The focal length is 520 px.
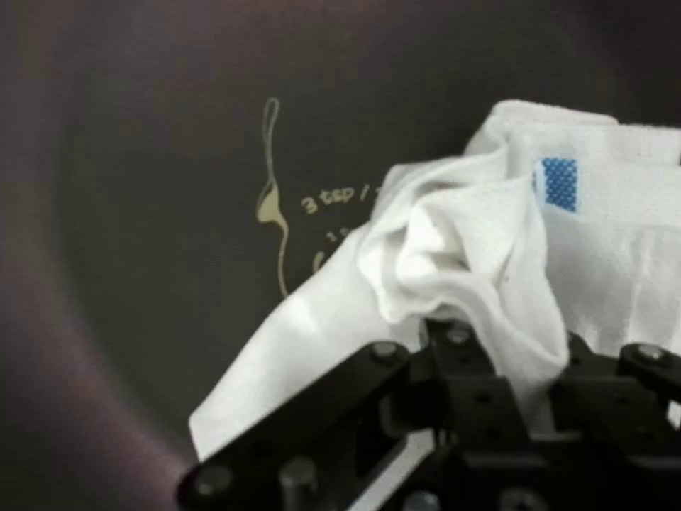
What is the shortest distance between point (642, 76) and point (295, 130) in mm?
110

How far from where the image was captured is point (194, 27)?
0.564 ft

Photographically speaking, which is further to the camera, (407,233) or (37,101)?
(37,101)

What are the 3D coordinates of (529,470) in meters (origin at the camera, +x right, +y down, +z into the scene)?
(0.028, 0.032, 0.075)

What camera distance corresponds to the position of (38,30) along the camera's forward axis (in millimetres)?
182

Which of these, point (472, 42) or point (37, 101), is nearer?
point (472, 42)

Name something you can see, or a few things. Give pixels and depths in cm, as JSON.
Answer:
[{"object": "towel", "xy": [657, 283], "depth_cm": 14.5}]

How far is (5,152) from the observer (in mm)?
204

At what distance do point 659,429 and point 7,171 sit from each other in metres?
0.226

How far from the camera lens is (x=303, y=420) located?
0.097 m

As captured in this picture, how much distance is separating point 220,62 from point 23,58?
0.229 feet

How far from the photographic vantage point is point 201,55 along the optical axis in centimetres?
17.5

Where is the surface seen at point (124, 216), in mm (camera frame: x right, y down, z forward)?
(-81, -15, 205)

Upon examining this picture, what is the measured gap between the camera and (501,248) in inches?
5.17

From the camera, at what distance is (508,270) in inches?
5.15

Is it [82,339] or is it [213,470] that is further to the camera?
[82,339]

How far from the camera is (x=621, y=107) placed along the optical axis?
0.156m

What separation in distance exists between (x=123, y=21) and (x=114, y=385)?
0.150 metres
